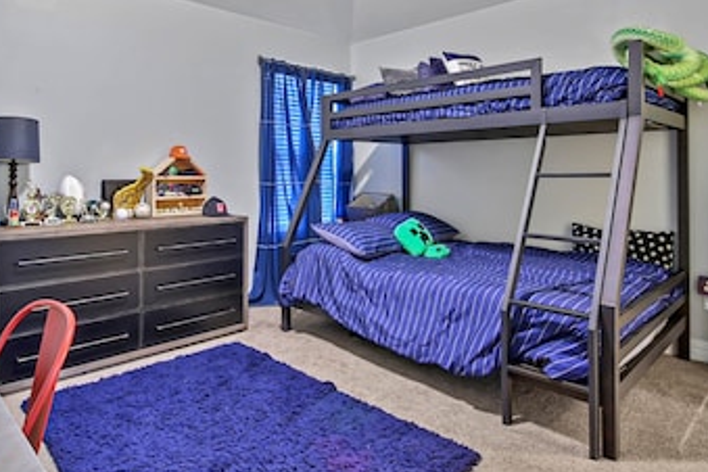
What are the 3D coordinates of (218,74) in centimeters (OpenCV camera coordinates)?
(-112, -133, 377)

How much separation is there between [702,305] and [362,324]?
2.07 m

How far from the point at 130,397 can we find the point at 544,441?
188 cm

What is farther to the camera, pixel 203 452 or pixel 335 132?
pixel 335 132

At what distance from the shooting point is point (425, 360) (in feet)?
8.74

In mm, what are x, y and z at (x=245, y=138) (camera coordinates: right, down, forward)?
(-945, -845, 4028)

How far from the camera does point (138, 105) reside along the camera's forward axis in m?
3.34

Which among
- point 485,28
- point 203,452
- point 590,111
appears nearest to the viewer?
point 203,452

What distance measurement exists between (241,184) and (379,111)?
1440 mm

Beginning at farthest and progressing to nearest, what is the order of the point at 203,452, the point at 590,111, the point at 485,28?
the point at 485,28 > the point at 590,111 > the point at 203,452

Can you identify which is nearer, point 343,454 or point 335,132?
point 343,454

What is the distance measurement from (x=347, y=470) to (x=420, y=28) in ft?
12.0

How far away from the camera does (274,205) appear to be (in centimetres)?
421

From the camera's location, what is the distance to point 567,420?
250cm

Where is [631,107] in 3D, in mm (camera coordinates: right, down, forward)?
(1241, -608, 2338)

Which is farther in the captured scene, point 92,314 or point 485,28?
point 485,28

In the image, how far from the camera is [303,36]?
432 centimetres

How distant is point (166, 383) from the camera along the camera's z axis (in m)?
2.60

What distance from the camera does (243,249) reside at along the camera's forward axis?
342cm

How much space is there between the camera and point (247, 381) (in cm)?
268

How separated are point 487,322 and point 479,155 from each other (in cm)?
200

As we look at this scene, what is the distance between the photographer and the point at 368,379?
284 centimetres

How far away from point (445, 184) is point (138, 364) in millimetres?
2760
